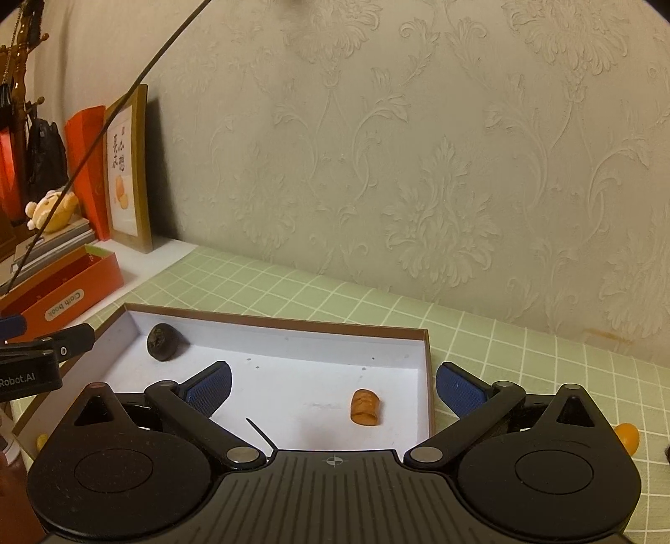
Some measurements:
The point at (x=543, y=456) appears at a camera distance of 5 centimetres.
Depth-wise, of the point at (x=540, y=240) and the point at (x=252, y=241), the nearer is the point at (x=540, y=240).
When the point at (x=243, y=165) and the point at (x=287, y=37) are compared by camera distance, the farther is the point at (x=243, y=165).
